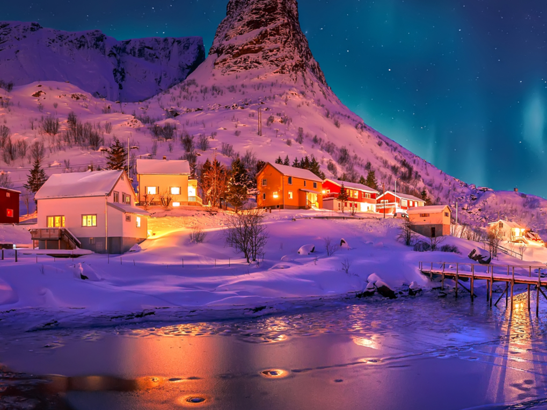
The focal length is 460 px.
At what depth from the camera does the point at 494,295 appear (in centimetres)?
4303

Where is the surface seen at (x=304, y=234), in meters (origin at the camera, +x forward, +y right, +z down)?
(57.01, 3.75, 3.68)

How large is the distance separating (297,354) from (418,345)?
5.83 meters

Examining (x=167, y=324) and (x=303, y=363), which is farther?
(x=167, y=324)

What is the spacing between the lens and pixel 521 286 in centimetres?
4998

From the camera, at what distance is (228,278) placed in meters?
36.0

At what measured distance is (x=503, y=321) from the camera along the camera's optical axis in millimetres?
29230

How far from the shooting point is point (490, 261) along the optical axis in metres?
57.6

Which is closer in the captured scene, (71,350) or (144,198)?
(71,350)

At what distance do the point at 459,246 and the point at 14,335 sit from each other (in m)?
54.4

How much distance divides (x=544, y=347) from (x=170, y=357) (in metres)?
16.7

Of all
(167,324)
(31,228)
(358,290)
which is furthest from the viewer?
(31,228)

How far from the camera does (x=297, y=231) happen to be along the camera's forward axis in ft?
190

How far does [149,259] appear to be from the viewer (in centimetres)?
4165

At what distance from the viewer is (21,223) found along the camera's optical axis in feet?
202

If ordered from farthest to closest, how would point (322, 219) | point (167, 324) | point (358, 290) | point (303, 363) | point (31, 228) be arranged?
point (322, 219)
point (31, 228)
point (358, 290)
point (167, 324)
point (303, 363)

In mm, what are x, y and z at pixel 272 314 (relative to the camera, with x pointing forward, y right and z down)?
(28347, -110, 6802)

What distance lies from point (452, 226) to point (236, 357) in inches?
2561

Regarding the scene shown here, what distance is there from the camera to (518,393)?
14230mm

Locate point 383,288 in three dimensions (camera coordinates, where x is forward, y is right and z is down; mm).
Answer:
(36752, 8617, 6678)

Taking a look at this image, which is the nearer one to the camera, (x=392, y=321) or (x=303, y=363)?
(x=303, y=363)

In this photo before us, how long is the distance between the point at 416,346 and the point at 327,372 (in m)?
6.08

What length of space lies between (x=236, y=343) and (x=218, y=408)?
26.3 ft
